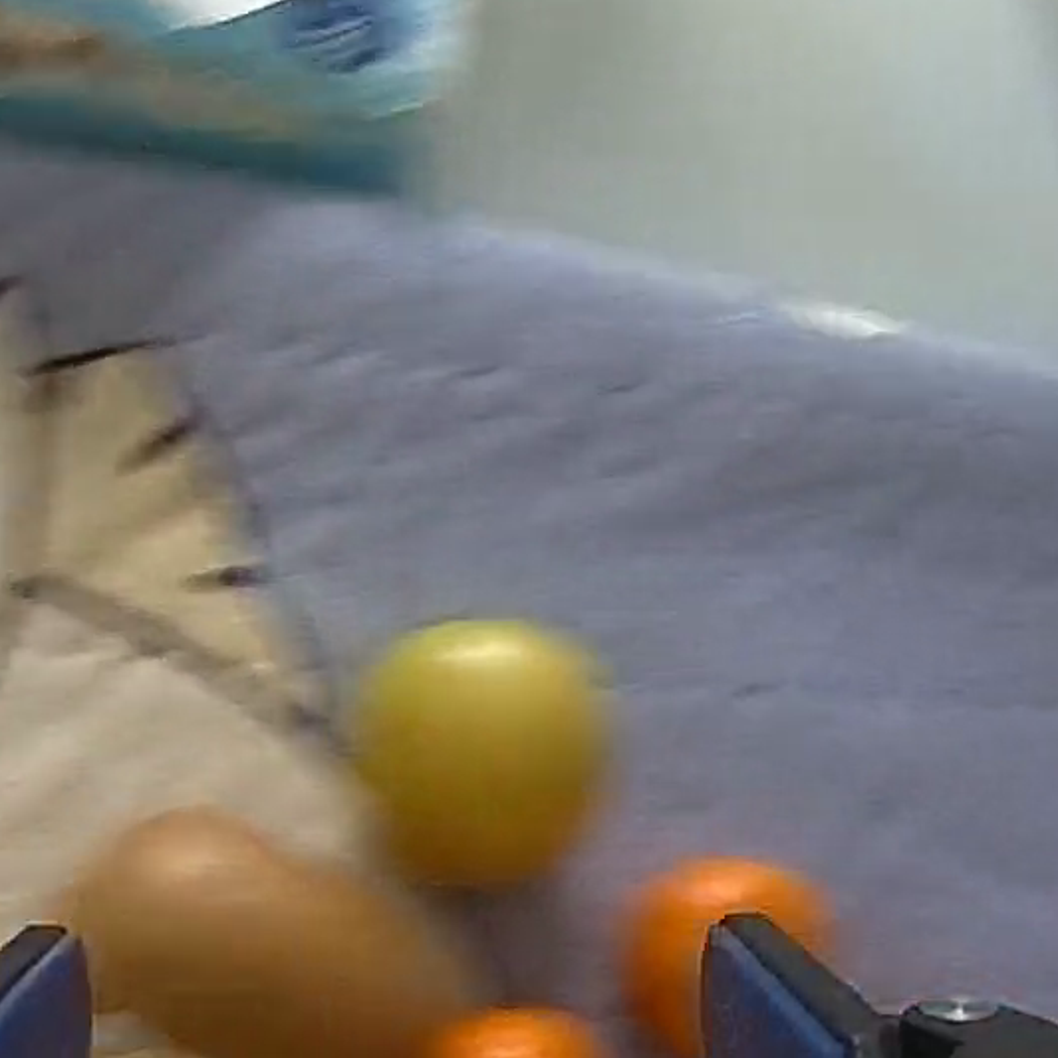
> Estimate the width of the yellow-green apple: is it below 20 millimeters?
nope
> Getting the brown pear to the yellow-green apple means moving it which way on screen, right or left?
right
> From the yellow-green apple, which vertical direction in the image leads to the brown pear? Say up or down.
down
